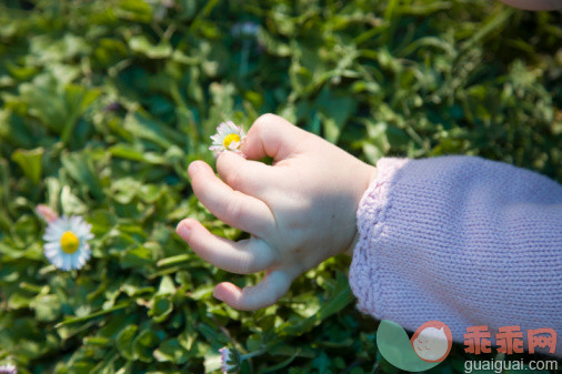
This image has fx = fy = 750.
Length of the knitted sweater cuff (cm)? A rough figure will do. Tell me briefly.
close to 7 centimetres
